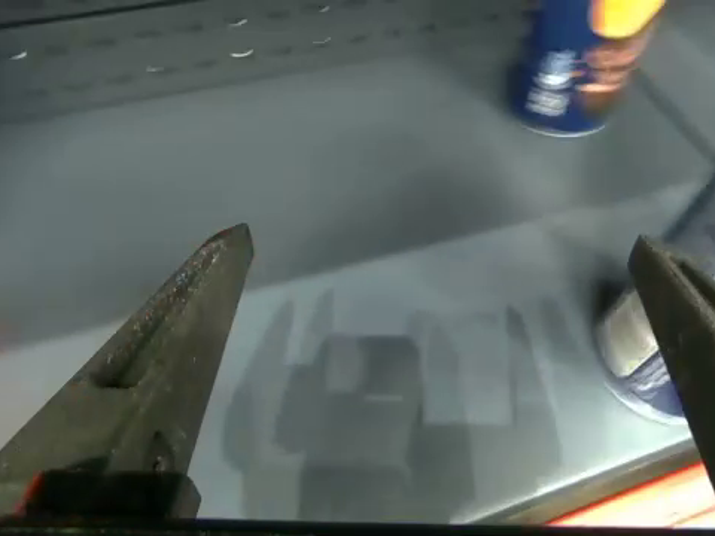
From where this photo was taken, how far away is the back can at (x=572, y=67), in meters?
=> 0.267 meters.
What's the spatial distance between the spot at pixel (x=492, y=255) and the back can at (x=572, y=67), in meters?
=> 0.121 meters.
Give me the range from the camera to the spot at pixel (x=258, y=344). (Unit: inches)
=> 8.7 inches.
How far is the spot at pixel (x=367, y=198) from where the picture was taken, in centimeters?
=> 26.9 centimeters.
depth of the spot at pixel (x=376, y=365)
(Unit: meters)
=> 0.214 meters.
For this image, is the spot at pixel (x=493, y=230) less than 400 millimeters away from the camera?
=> Yes.
